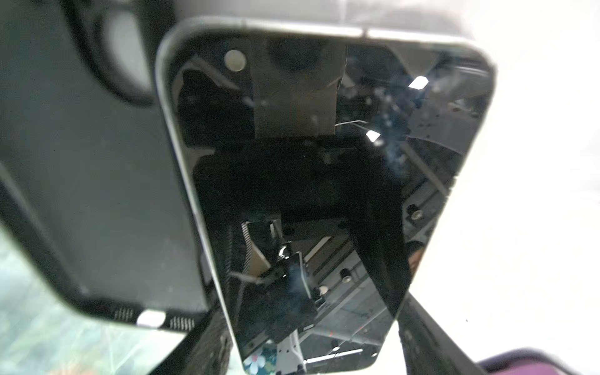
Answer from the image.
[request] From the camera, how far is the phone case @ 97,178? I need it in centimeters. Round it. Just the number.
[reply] 7
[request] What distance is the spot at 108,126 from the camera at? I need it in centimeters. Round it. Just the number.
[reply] 6
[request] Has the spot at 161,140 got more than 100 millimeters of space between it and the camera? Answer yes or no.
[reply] No
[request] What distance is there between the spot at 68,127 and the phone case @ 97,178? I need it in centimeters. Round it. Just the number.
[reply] 2
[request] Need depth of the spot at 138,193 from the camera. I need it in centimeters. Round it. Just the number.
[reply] 8
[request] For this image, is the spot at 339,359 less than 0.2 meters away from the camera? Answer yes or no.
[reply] Yes
